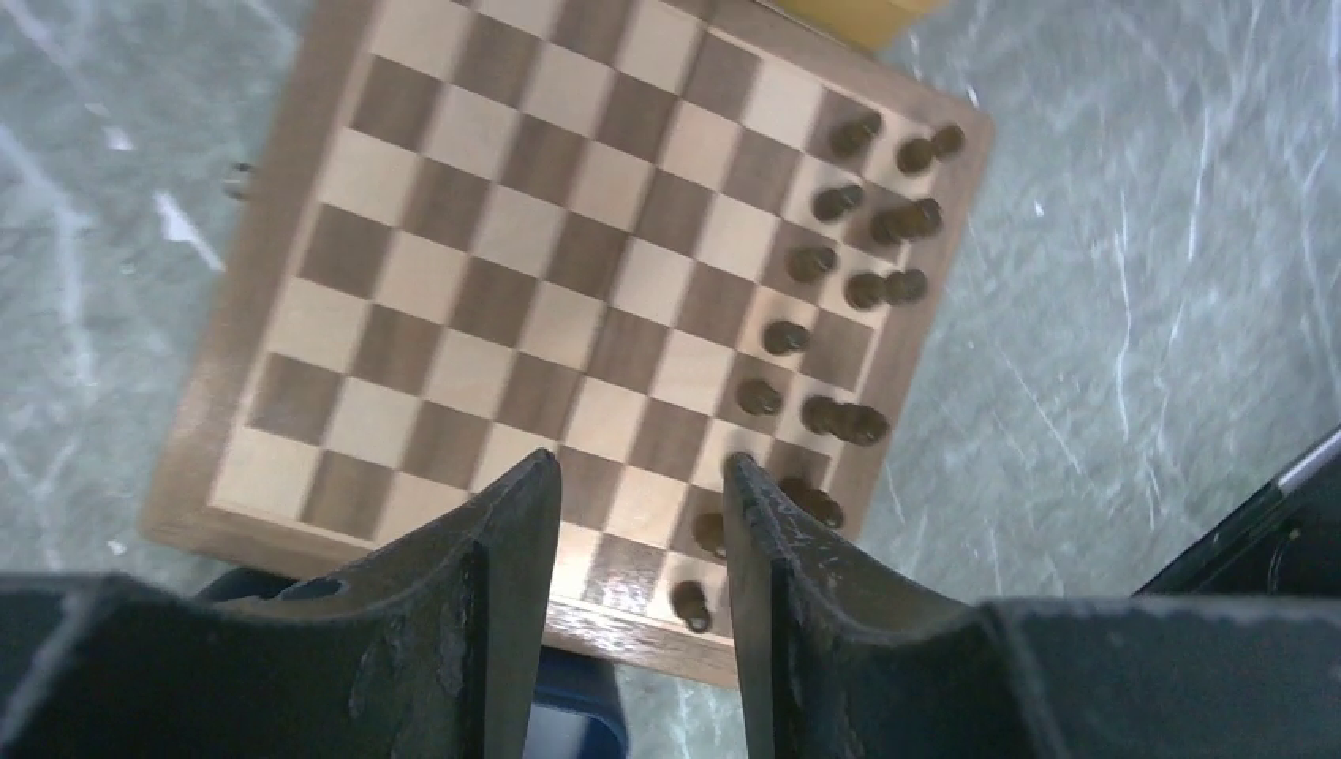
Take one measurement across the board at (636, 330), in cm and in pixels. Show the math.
Real size ≈ 28.5 cm
Opposite edges: (248, 204), (897, 415)
Size in the image = √((897 − 248)² + (415 − 204)²) = 682 px
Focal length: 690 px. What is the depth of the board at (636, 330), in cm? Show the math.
Depth = focal length × real size ÷ size in the image = 690 × 28.5 ÷ 682 = 28.8 cm
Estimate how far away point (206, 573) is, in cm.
28.7
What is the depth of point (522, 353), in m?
0.281
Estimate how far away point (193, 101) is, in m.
0.275
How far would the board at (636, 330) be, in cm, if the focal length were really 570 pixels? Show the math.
Depth = focal length × real size ÷ size in the image = 570 × 28.5 ÷ 682 = 23.8 cm
